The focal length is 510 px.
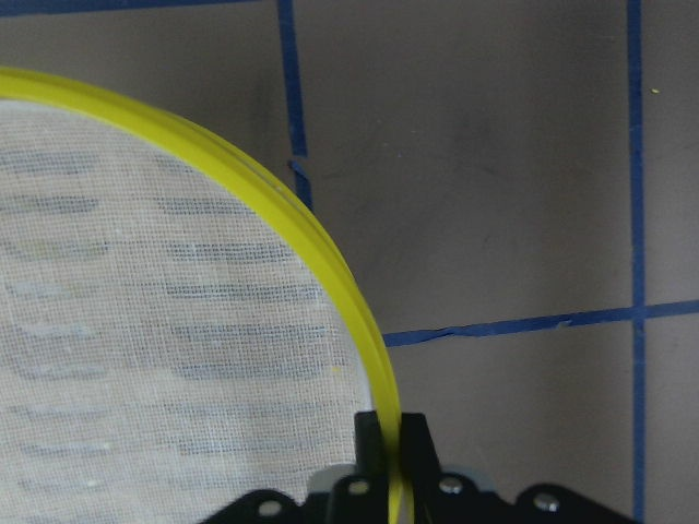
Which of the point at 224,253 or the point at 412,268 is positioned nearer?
the point at 224,253

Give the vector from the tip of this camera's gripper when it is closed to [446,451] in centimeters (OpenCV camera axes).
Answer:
(5.9, 8.5, 22.2)

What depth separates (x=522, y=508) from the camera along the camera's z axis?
0.106 meters

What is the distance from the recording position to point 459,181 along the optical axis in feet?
1.155

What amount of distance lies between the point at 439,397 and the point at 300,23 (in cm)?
27.6

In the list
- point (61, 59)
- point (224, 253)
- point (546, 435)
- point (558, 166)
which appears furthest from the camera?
point (546, 435)

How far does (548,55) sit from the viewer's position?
34.4 cm

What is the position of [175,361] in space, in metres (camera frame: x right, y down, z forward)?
(-0.058, 0.033, 0.166)

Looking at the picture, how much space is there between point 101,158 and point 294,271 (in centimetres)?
6.5

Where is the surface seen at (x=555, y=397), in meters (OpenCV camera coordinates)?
(0.154, 0.103, 0.384)

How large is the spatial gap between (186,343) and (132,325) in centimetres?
1.8

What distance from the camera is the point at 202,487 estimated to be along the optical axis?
0.175 meters

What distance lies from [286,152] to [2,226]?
8.18 inches

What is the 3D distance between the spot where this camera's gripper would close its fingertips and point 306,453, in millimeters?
32

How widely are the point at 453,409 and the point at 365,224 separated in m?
0.154

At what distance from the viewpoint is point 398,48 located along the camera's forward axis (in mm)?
335

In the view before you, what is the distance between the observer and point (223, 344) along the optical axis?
16.7 centimetres

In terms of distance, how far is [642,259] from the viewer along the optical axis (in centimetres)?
37.3

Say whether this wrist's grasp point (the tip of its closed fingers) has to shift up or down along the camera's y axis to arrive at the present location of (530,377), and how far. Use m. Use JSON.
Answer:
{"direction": "down", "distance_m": 0.028}

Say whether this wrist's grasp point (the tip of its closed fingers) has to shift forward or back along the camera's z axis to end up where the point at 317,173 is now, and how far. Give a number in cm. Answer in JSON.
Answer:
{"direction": "forward", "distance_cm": 18.2}

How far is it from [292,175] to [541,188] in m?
0.174

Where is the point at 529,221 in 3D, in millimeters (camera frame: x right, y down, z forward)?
(126, -29, 361)

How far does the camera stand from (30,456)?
16.8cm

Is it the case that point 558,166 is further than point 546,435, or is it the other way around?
point 546,435

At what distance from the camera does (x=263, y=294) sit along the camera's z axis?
16.2cm

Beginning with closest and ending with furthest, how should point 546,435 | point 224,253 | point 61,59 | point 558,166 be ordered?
point 224,253, point 61,59, point 558,166, point 546,435
